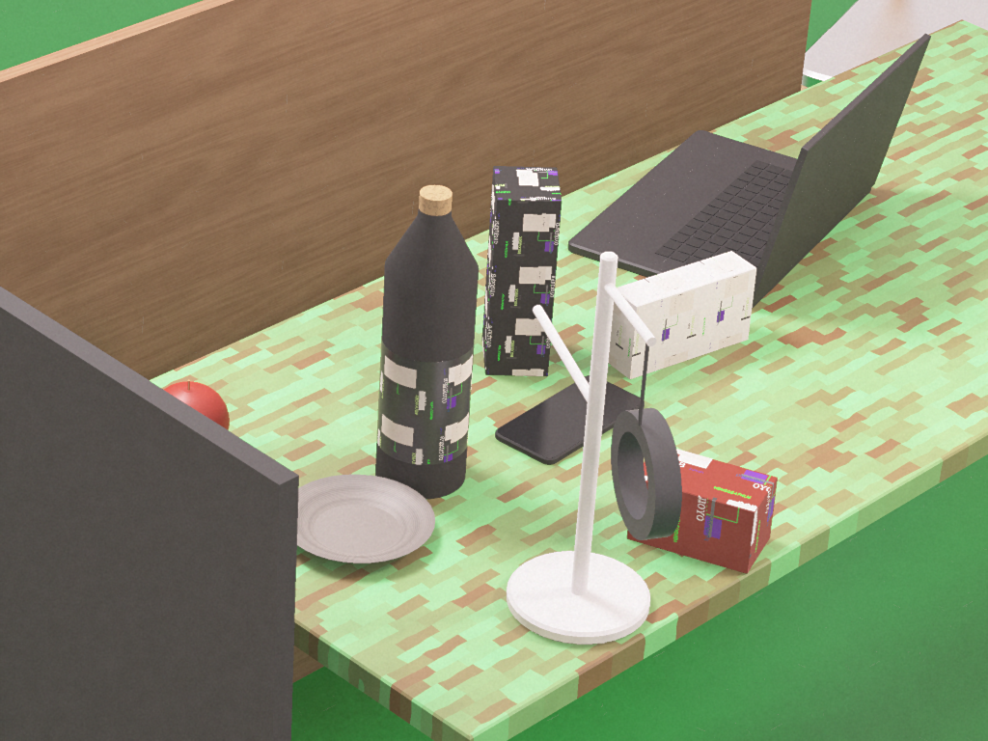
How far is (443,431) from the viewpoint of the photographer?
9.560 feet

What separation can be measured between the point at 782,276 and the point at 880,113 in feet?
0.698

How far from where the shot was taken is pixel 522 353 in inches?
123.44

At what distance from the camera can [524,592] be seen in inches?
110.49

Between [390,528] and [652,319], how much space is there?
403 mm

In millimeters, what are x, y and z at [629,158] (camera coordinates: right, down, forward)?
(176, -274, 3983)

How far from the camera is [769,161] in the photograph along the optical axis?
11.674 ft

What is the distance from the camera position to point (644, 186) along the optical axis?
348.8cm

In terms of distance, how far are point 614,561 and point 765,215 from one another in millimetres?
711

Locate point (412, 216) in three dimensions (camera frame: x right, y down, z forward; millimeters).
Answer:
(-98, -186, 3707)

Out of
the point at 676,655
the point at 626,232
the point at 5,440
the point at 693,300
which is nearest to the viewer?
the point at 5,440

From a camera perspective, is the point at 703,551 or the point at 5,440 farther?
the point at 703,551

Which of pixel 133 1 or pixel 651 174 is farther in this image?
pixel 133 1

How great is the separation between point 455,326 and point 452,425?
0.111 metres

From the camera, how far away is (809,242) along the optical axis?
3.378 meters

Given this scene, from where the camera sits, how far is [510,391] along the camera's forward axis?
3.124 m

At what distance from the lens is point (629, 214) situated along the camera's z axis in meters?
3.430

